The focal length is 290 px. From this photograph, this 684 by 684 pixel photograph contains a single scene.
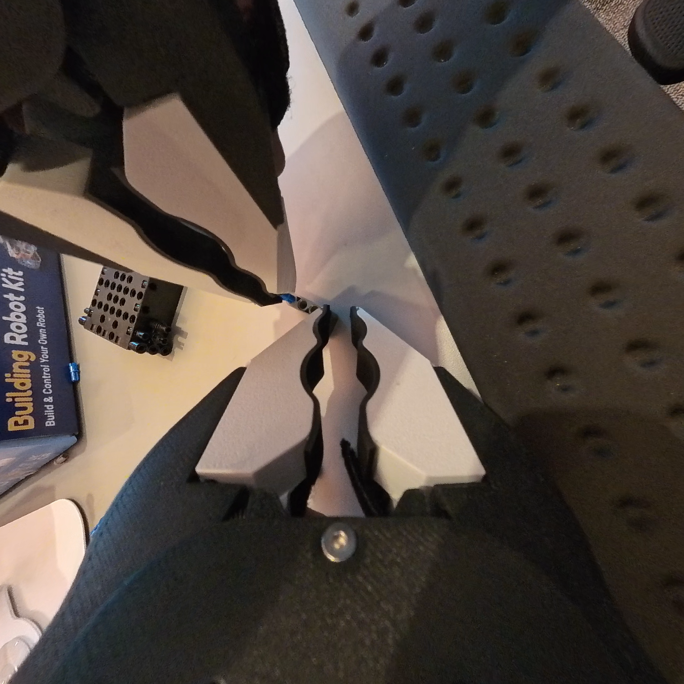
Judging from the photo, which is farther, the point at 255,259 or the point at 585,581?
the point at 255,259

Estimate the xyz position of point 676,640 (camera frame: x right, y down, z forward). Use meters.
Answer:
(0.094, 0.084, 0.081)

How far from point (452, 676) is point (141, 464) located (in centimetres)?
6.8

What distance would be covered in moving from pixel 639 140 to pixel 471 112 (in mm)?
60

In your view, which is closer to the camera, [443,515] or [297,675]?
[297,675]

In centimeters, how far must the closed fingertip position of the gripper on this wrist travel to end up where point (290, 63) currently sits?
18.5

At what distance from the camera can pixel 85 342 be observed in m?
0.246

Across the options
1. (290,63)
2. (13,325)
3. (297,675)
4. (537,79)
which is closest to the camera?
(297,675)

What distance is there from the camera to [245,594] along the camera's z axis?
4.3 cm

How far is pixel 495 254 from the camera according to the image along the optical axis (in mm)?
113

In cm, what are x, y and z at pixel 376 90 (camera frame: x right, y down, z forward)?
(1.8, -12.7, 14.5)

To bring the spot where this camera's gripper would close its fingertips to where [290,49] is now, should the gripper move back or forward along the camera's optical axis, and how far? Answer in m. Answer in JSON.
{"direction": "forward", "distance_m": 0.047}

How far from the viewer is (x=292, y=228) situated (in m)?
0.178

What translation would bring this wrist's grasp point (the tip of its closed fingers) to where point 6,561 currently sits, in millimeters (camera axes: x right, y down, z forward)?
(-282, 200, 90)

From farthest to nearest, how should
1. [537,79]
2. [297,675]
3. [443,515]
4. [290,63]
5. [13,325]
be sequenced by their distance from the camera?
[13,325] > [290,63] > [537,79] > [443,515] > [297,675]

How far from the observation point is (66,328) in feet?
0.840

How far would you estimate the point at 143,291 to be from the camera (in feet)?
0.614

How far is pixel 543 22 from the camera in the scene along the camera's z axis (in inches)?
4.61

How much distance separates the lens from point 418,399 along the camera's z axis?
82 millimetres

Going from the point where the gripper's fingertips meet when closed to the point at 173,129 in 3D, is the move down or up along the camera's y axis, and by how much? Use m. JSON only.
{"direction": "up", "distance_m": 0.028}

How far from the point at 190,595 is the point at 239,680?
1.3 cm

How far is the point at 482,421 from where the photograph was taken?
0.076m

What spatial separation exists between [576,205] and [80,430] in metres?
0.345

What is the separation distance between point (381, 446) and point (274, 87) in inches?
3.75

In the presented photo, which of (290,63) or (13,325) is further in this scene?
(13,325)

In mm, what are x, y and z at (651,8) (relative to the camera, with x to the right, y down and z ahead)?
(207, -223, 192)
